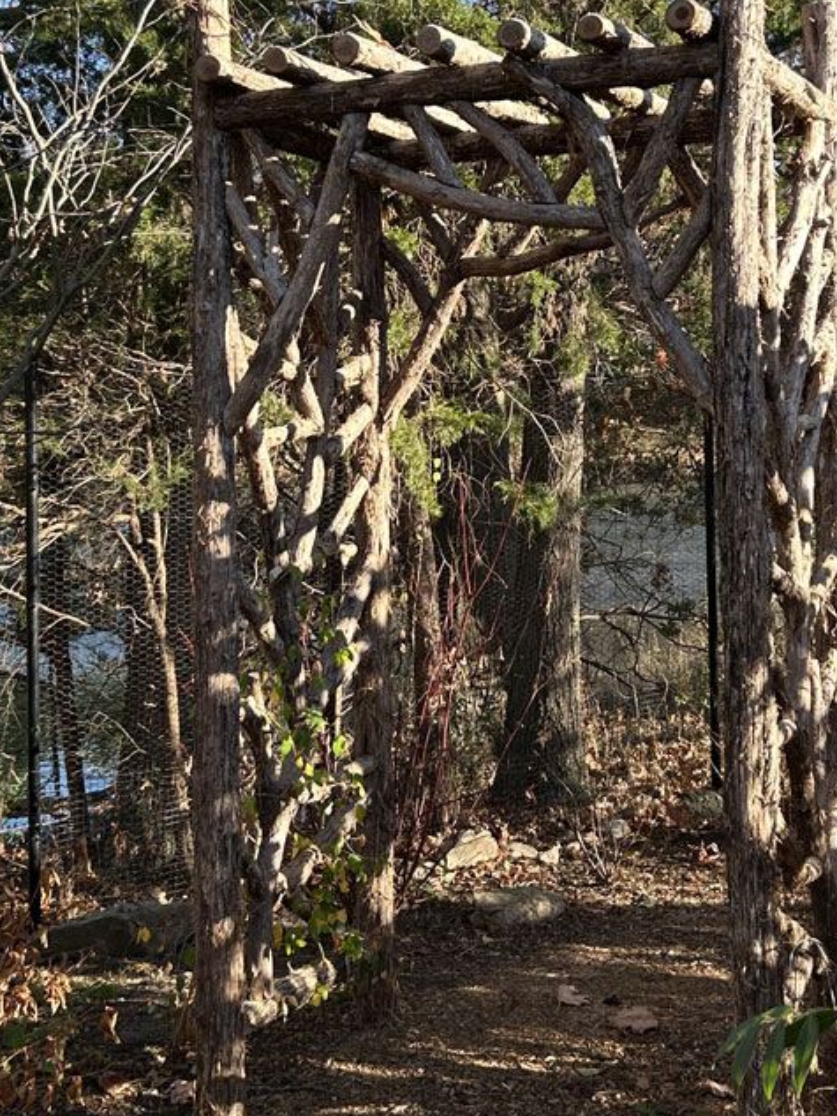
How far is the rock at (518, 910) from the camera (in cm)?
658.6
